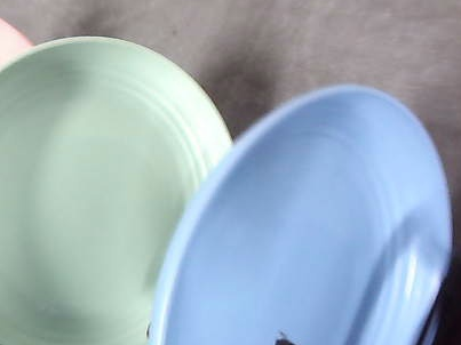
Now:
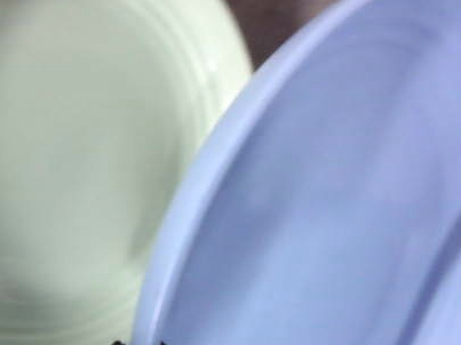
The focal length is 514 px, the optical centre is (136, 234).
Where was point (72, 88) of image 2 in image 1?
[103, 160]
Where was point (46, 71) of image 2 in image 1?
[85, 148]
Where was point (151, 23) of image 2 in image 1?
[159, 114]
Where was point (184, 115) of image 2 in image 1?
[185, 179]
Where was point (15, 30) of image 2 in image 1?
[64, 121]
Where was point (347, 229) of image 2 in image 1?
[296, 247]
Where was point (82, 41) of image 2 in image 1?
[111, 128]
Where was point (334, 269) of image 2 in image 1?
[290, 276]
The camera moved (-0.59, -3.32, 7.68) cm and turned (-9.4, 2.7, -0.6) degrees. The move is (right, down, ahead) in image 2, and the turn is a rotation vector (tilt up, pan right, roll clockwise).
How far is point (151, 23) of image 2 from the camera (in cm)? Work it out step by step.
Match in image 1: (159, 114)
Lens distortion: small
With the camera's turn undone = (159, 114) rotated by (9.4, -2.7, 0.6) degrees = (137, 21)
Shift in x = 137 - 151 = -14 px
Pixels from centre = 137 - 136 = 1 px
Depth = (focal length × move right - pixels from centre × move ahead) / shift = (514 × (-0.59) - 1 × 7.68) / (-14) = (-303.26 - 7.68) / (-14) = -310.94 / (-14) = 22.2 cm
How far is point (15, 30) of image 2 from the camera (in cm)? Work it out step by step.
Match in image 1: (64, 121)
Lens distortion: small
With the camera's turn undone = (64, 121) rotated by (9.4, -2.7, 0.6) degrees = (36, 26)
Shift in x = 36 - 15 = 21 px
Pixels from centre = 36 - 136 = -100 px
Depth = (focal length × move right - pixels from centre × move ahead) / shift = (514 × (-0.59) - (-100) × 7.68) / 21 = (-303.26 - (-768)) / 21 = 464.74 / 21 = 22.1 cm
